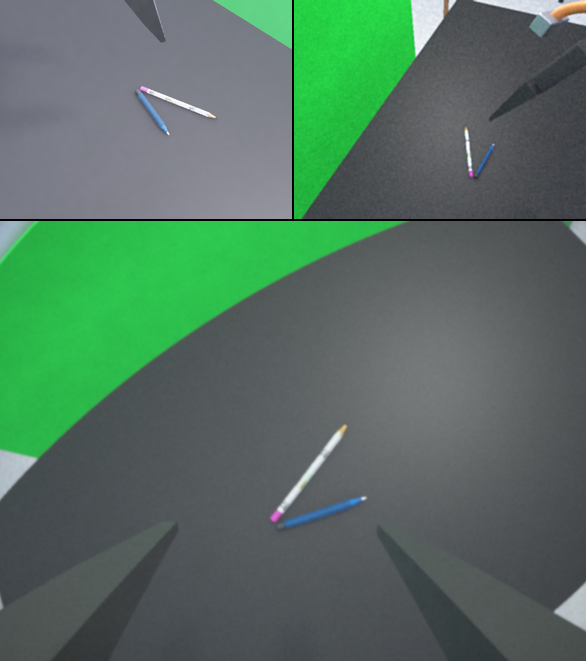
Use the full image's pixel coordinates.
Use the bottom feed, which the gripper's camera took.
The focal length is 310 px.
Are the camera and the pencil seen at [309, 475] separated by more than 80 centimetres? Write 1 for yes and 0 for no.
0
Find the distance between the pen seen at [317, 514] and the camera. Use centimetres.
About 32.7 centimetres.
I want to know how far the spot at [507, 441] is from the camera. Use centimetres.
That's 30.5 centimetres.
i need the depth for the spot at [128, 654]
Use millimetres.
Depth: 343 millimetres.
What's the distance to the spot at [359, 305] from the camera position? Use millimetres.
Somewhere near 381 millimetres.
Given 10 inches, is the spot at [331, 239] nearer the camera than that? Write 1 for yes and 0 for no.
0
